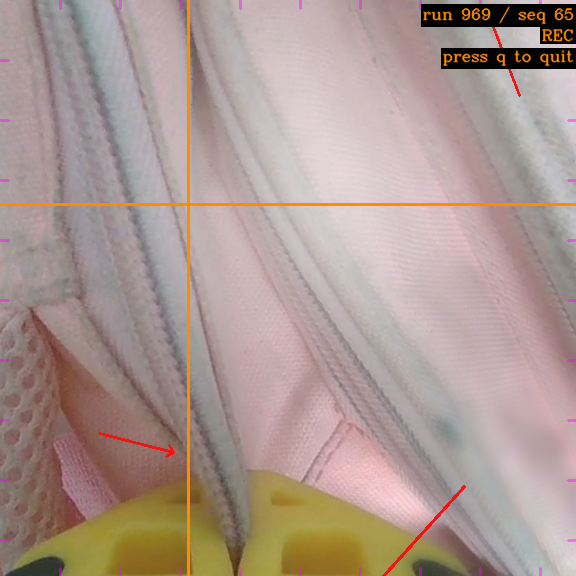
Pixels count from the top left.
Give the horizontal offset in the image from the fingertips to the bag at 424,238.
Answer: Right by 33 millimeters
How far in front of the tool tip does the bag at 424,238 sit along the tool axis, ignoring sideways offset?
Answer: 23 millimeters
